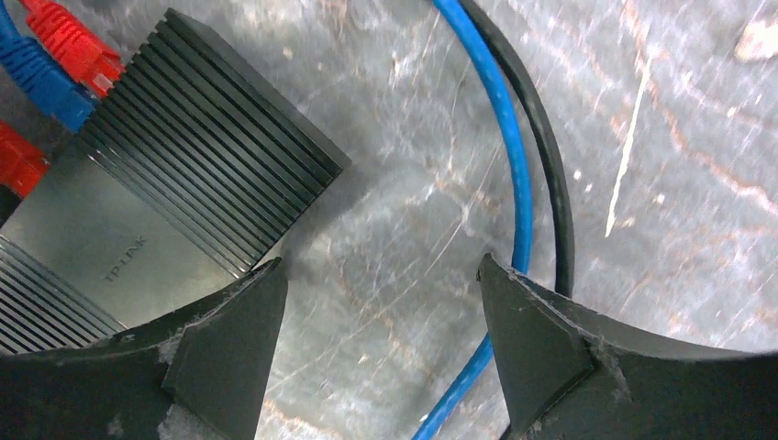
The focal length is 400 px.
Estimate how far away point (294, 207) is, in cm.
12.1
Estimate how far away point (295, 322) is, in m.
0.160
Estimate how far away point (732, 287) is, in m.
0.163
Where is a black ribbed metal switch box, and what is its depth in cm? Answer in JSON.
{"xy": [195, 165], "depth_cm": 11.8}
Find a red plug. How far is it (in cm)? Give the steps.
Pixel: (90, 61)
Edge pixels: (54, 58), (83, 25)
Apparent size = √((83 − 54)² + (58 − 25)²) = 44 px
Actual size ≈ 1.3 cm
Depth = focal length × actual size ÷ apparent size = 400 × 1.3 ÷ 44 = 11.8 cm
